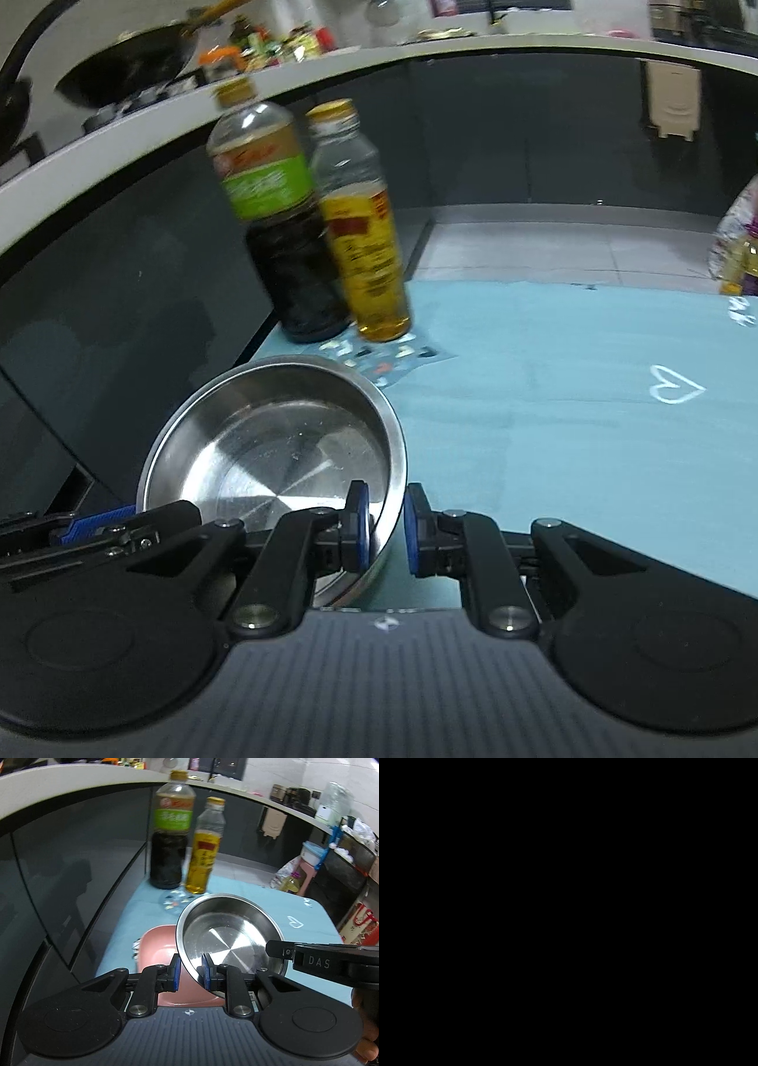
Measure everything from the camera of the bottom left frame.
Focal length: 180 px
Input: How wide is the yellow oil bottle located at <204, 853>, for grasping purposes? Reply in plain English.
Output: To grasp the yellow oil bottle located at <204, 853>, the gripper must open about 54mm.
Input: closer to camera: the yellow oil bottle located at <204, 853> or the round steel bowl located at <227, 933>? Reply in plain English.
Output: In the depth comparison of the yellow oil bottle located at <204, 853> and the round steel bowl located at <227, 933>, the closer one is the round steel bowl.
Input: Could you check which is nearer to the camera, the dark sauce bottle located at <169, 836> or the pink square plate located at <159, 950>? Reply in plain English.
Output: Comparing how far the dark sauce bottle located at <169, 836> and the pink square plate located at <159, 950> are from the camera, the nearer is the pink square plate.
